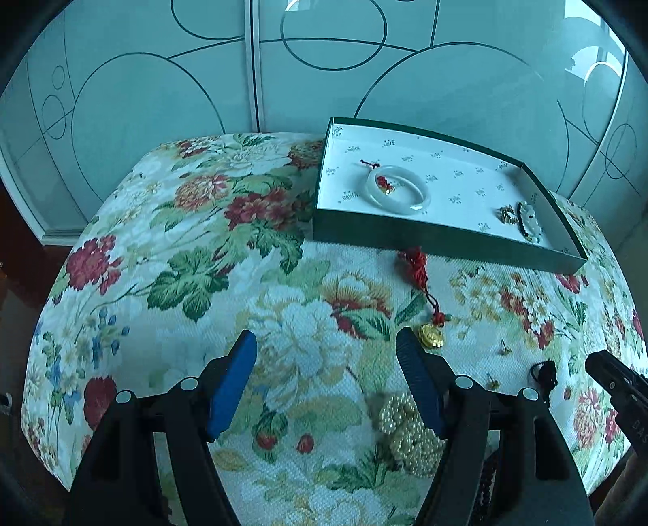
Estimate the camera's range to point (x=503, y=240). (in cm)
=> about 17.5cm
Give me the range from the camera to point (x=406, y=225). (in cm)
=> about 17.7cm
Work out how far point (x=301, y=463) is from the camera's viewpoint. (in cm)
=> about 11.0cm
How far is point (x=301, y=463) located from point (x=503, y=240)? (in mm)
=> about 225mm
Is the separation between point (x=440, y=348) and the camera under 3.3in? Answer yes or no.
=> no
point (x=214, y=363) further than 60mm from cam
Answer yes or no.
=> yes
